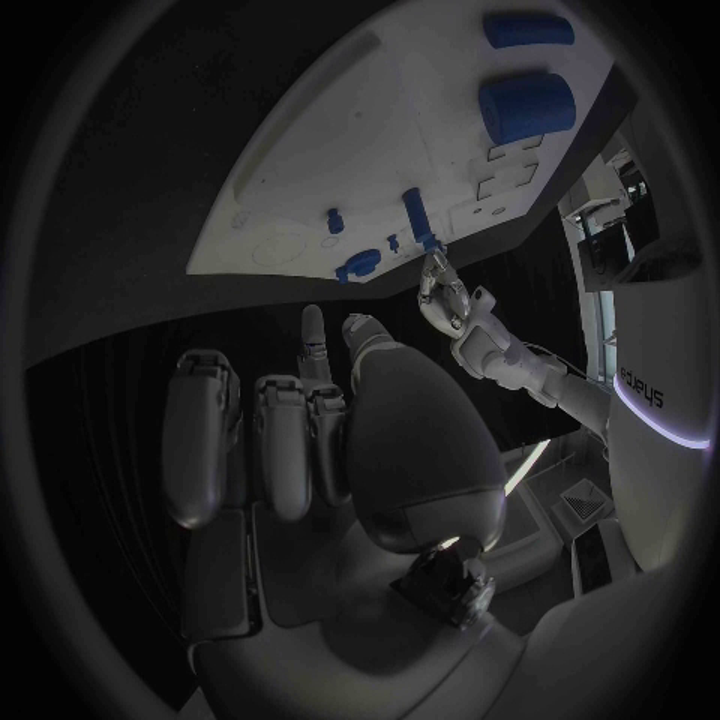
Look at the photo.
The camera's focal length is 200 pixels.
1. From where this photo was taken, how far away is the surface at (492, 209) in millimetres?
228
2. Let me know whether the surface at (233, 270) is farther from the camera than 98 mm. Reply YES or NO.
YES
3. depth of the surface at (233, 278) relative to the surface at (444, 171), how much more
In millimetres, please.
73
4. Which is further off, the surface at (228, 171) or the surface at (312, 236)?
surface at (312, 236)
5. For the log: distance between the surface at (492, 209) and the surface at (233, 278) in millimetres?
376
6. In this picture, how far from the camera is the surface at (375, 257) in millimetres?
296
